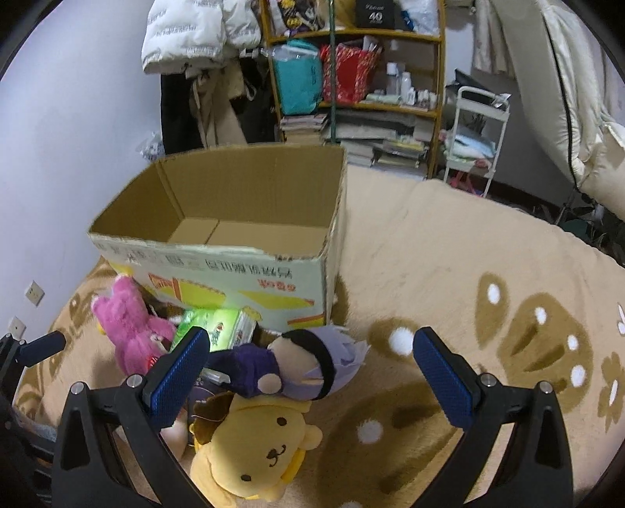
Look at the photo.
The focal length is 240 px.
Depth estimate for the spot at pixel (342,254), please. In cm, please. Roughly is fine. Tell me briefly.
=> Somewhere near 27 cm.
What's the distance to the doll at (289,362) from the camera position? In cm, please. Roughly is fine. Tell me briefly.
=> Roughly 14 cm from the viewpoint.
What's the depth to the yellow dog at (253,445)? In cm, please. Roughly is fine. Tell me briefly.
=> It's about 11 cm away.
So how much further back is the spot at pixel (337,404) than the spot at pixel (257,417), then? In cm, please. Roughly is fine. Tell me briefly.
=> 4 cm farther.
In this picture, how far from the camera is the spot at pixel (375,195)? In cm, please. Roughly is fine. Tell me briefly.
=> Depth: 35 cm.
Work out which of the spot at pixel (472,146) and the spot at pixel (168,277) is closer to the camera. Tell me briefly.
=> The spot at pixel (168,277), it seems.
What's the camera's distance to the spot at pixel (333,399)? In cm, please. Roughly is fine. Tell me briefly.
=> Its depth is about 17 cm.
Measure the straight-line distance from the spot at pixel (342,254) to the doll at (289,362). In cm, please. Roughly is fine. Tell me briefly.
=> I get 16 cm.
